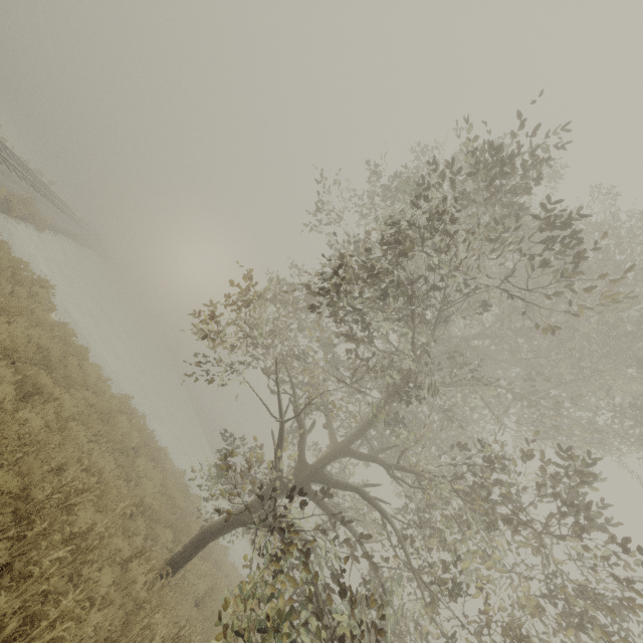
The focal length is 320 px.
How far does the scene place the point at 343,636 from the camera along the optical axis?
427 cm

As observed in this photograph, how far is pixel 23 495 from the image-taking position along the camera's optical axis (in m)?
4.85

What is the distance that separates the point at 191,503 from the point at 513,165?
15.2 metres

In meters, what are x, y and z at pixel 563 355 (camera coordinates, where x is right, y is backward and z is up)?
(6.51, -8.66, -0.91)

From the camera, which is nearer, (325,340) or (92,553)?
(92,553)

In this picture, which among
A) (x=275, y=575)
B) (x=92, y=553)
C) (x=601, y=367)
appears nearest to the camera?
(x=275, y=575)

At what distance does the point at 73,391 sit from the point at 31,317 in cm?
215

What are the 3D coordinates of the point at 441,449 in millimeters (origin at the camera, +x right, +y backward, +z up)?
(4350, -11648, -4641)

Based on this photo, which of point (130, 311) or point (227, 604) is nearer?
point (227, 604)

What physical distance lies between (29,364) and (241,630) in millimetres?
7619

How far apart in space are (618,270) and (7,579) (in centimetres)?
1325

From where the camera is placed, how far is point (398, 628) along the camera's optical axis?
793cm

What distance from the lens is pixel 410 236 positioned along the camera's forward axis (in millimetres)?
6020

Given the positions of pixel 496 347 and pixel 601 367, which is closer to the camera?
pixel 601 367

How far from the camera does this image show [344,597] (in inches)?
172

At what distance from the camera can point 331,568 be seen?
233 inches

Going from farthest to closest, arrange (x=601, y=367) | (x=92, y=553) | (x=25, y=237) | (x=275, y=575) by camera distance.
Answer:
(x=25, y=237) > (x=601, y=367) > (x=92, y=553) > (x=275, y=575)

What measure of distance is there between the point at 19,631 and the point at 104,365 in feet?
43.8

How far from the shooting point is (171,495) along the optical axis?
11.3 m

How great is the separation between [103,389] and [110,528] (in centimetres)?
590

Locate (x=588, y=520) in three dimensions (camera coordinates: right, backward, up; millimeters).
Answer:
(3834, -4621, -2867)
